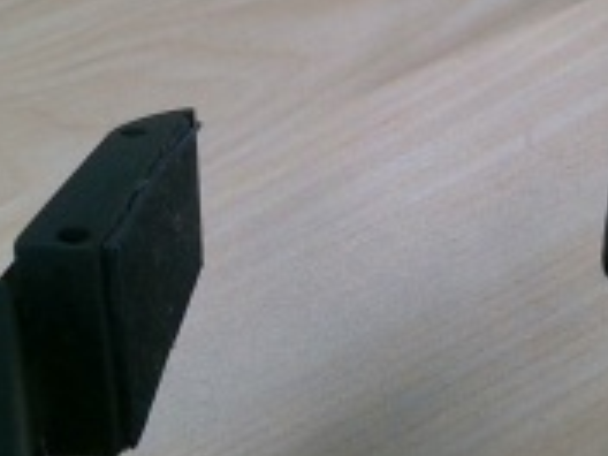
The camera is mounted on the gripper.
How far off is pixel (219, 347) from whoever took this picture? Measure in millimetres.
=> 148 mm
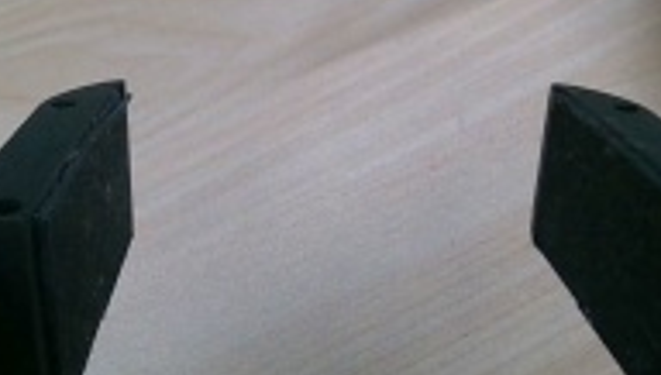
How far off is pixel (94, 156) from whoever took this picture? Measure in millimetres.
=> 88 mm
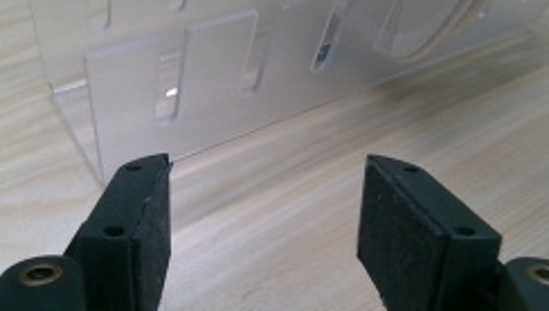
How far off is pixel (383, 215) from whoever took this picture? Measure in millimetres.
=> 102 mm
